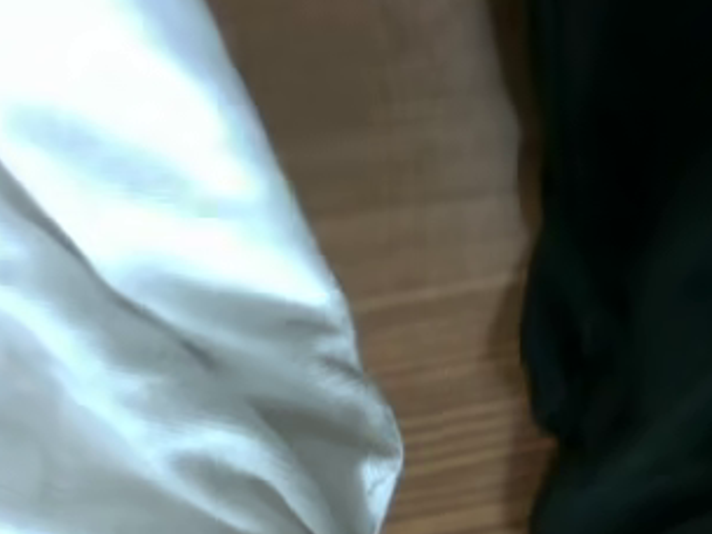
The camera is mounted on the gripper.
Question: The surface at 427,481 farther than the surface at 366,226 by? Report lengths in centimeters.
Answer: Around 6.9 cm deeper.

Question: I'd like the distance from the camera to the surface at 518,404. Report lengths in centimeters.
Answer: 22.8 cm.

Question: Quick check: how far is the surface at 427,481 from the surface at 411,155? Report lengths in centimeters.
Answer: Looks like 12.4 cm.

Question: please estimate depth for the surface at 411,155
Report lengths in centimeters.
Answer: Maybe 16.8 cm.

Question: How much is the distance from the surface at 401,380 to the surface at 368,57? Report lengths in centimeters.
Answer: roughly 9.7 cm

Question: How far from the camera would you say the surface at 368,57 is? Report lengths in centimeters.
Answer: Somewhere near 15.2 cm.

